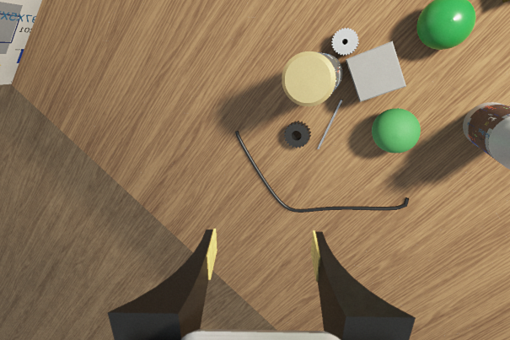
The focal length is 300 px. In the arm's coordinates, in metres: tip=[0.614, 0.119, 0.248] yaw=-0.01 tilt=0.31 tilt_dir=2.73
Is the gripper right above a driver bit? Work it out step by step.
Driver bit: at (330, 124)
Going straight down, the gripper lands at: (326, 122)
Offset right in the picture ≈ 0.006 m
Offset up in the picture ≈ -0.001 m
Picture right, in the arm's axes = (cos(yaw), sin(yaw)) = (cos(-0.01), sin(-0.01)) = (1.000, -0.010)
Picture up, in the arm's axes = (-sin(yaw), cos(yaw)) = (0.010, 1.000)
Move = offset right × picture right + offset up × picture up = 0.006 × (1.000, -0.010) + (-0.001) × (0.010, 1.000) = (0.006, -0.001) m
New position = tip + move = (0.614, 0.119) + (0.006, -0.001) = (0.620, 0.118) m
Distance to move = √(0.006² + (-0.001)²) = 0.006 m
Lined up (within 0.02 m)? 0.006 < 0.02, so yes
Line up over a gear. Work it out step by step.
Gear: at (301, 130)
Going straight down, the gripper lands at: (326, 122)
Offset right in the picture ≈ -0.033 m
Offset up in the picture ≈ -0.010 m
Picture right, in the arm's axes = (cos(yaw), sin(yaw)) = (cos(-0.01), sin(-0.01)) = (1.000, -0.010)
Picture up, in the arm's axes = (-sin(yaw), cos(yaw)) = (0.010, 1.000)
Move = offset right × picture right + offset up × picture up = -0.033 × (1.000, -0.010) + (-0.010) × (0.010, 1.000) = (-0.033, -0.010) m
New position = tip + move = (0.614, 0.119) + (-0.033, -0.010) = (0.581, 0.109) m
Distance to move = √((-0.033)² + (-0.010)²) = 0.034 m
Lined up before moving (within 0.02 m)? 0.034 ≥ 0.02, so no
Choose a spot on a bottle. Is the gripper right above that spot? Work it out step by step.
Bottle: at (505, 135)
Going straight down, the gripper lands at: (326, 122)
Offset right in the picture ≈ 0.176 m
Offset up in the picture ≈ 0.024 m (as if seen from straight overhead; perspective puts the point's pixel below the landing spot)
Picture right, in the arm's axes = (cos(yaw), sin(yaw)) = (cos(-0.01), sin(-0.01)) = (1.000, -0.010)
Picture up, in the arm's axes = (-sin(yaw), cos(yaw)) = (0.010, 1.000)
Move = offset right × picture right + offset up × picture up = 0.176 × (1.000, -0.010) + 0.024 × (0.010, 1.000) = (0.176, 0.022) m
New position = tip + move = (0.614, 0.119) + (0.176, 0.022) = (0.790, 0.141) m
Distance to move = √(0.176² + 0.022²) = 0.177 m
Lined up (within 0.02 m)? 0.177 ≥ 0.02, so no
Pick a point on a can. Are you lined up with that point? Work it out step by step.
Can: at (311, 78)
Going straight down, the gripper lands at: (326, 122)
Offset right in the picture ≈ -0.006 m
Offset up in the picture ≈ 0.070 m
Picture right, in the arm's axes = (cos(yaw), sin(yaw)) = (cos(-0.01), sin(-0.01)) = (1.000, -0.010)
Picture up, in the arm's axes = (-sin(yaw), cos(yaw)) = (0.010, 1.000)
Move = offset right × picture right + offset up × picture up = -0.006 × (1.000, -0.010) + 0.070 × (0.010, 1.000) = (-0.005, 0.070) m
New position = tip + move = (0.614, 0.119) + (-0.005, 0.070) = (0.609, 0.189) m
Distance to move = √((-0.005)² + 0.070²) = 0.070 m
Lined up (within 0.02 m)? 0.070 ≥ 0.02, so no
